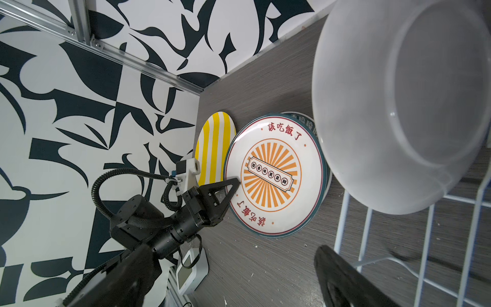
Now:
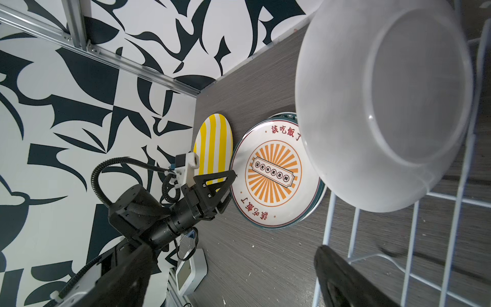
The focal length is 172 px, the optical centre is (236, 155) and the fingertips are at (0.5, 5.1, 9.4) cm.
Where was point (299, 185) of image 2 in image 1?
[298, 189]
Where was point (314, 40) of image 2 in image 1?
[332, 36]
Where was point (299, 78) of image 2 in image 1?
[316, 74]
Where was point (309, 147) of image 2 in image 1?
[325, 145]
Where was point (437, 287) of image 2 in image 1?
[452, 293]
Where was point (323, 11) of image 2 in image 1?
[339, 6]
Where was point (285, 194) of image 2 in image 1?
[284, 199]
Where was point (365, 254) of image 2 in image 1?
[375, 258]
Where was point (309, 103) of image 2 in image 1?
[326, 100]
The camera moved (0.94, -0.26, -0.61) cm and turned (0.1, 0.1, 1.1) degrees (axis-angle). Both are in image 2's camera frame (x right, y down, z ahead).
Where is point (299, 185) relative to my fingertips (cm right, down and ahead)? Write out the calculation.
Same point in image 1: (298, 189)
Lens distortion: small
Without the rotation = (298, 189) rotated by (-0.1, -0.1, -1.1) degrees = (298, 188)
Shift in y = 188 - 185 = 3 px, too small to triangulate
Depth by eye ~ 30.4 cm
Right of the camera ~ 11.1 cm
Down from the camera ~ 5.0 cm
Offset = (right, down, depth) - fingertips = (11.1, 5.0, 30.4) - (0.5, 5.1, 9.4) = (10.6, -0.1, 21.0) cm
Would closing now pinch that exact spot? no
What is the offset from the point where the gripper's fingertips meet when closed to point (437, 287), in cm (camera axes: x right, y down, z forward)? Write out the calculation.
Same point in image 1: (452, 293)
Lens distortion: small
Without the rotation = (452, 293) rotated by (-0.1, -0.1, -1.1) degrees = (454, 289)
Shift in x = 454 - 437 = 17 px
Pixels from centre = 454 - 236 = 218 px
Depth = (focal length * move right - pixels from centre * move ahead) / shift = (172 * 0.94 - 218 * (-0.61)) / 17 = (161.68 - (-132.98)) / 17 = 294.66 / 17 = 17.3 cm
Right of the camera ~ 20.3 cm
Down from the camera ~ 12.4 cm
Offset = (right, down, depth) - fingertips = (20.3, 12.4, 17.3) - (0.5, 5.1, 9.4) = (19.8, 7.3, 7.9) cm
Would closing now pinch that exact spot? no
